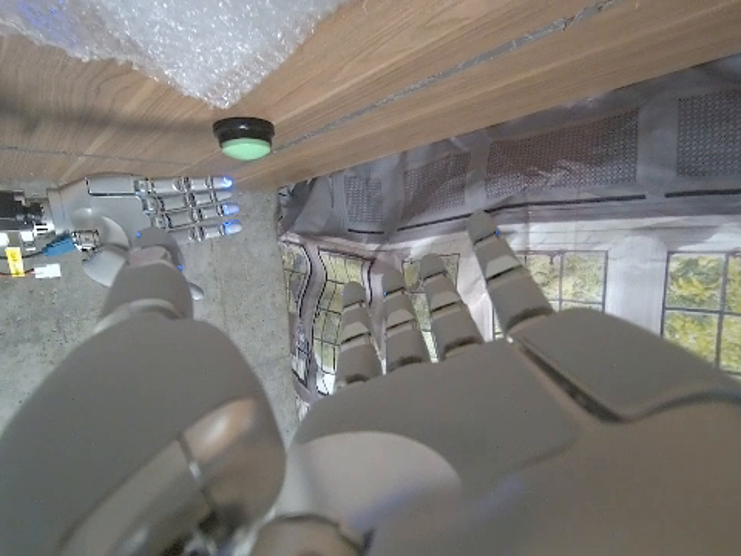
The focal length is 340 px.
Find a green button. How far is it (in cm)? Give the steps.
Location: (240, 147)
Opposite edges: (218, 139), (272, 139)
Apparent size = 272 − 218 = 54 px
Actual size ≈ 7.6 cm
Distance = focal length × actual size / apparent size = 340 × 7.6 / 54 = 47.9 cm
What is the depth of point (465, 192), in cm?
64.0
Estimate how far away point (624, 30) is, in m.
0.347
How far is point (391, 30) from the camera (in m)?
0.310
